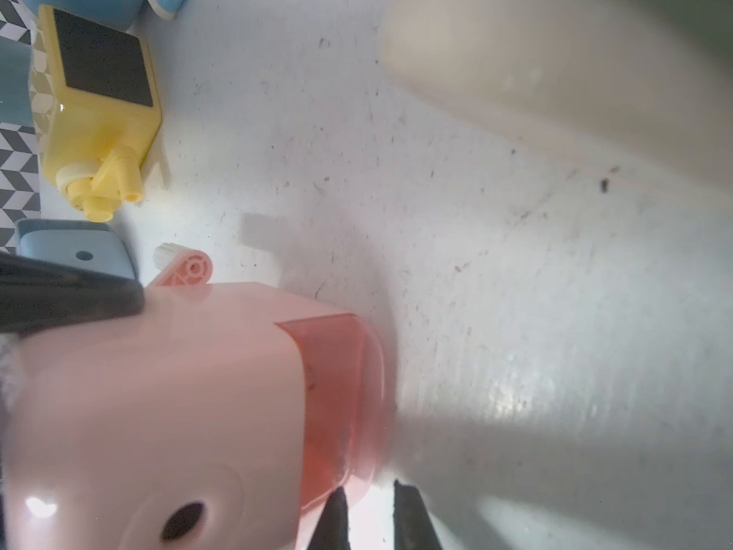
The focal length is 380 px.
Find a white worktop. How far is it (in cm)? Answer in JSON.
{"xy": [542, 343], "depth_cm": 7.6}
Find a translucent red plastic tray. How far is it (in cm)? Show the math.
Position in the image: (330, 396)
Edges: (328, 315), (348, 478)
Span in the image = sqrt((348 - 328)^2 + (478 - 315)^2) = 164 px
Real span ≈ 4.6 cm
Distance = focal length * real span / span in the image = 380 * 4.6 / 164 = 10.7 cm
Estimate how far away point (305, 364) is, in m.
0.090
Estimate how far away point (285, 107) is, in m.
0.126
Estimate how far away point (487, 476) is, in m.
0.088
